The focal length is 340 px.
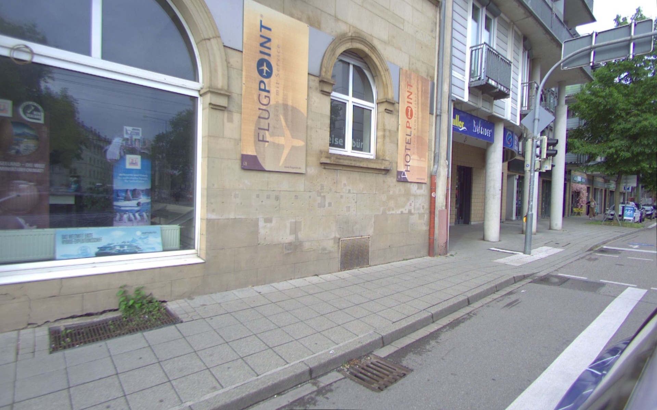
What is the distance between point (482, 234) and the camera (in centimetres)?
1304

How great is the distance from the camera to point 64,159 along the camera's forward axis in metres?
3.55

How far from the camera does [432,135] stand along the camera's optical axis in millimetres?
7664

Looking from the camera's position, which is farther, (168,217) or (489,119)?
(489,119)

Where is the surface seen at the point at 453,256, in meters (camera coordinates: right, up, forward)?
(3.01, -1.23, 7.92)

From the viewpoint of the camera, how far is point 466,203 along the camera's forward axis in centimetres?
1838

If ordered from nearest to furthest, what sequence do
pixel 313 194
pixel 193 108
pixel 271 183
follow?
pixel 193 108, pixel 271 183, pixel 313 194

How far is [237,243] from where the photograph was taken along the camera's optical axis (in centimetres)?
458

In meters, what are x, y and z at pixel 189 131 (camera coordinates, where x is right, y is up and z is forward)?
(-1.72, 0.86, 4.34)

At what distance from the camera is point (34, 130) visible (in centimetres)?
376

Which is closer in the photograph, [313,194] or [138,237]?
[138,237]

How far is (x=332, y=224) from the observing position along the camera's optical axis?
226 inches

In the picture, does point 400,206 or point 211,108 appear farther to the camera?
point 400,206

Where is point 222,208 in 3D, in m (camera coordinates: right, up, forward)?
(-1.33, -0.10, 4.44)

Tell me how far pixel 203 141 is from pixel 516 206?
75.8 feet

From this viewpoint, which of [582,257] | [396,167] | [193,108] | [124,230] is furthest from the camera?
[582,257]

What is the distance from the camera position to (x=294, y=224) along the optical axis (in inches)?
205

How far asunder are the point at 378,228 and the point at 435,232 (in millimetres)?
1939

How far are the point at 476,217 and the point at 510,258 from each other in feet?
35.7

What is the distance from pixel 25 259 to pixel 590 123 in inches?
1239

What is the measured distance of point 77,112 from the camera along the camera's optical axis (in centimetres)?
942

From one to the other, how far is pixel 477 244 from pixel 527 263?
260cm

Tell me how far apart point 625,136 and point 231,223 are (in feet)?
87.1
